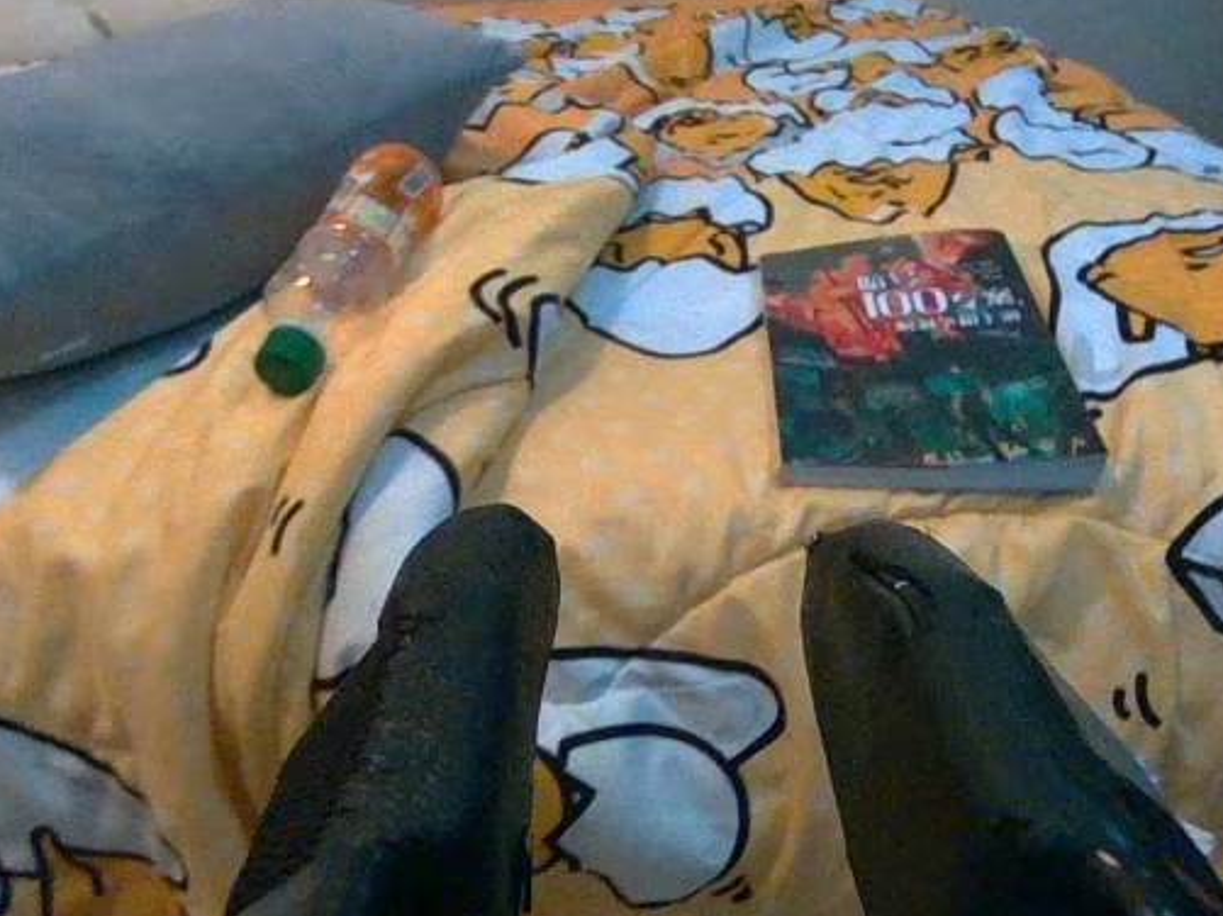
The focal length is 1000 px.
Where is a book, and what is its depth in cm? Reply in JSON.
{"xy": [922, 356], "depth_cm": 51.9}
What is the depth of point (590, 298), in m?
0.607
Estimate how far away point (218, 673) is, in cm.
46.5
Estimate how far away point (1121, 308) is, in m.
0.530
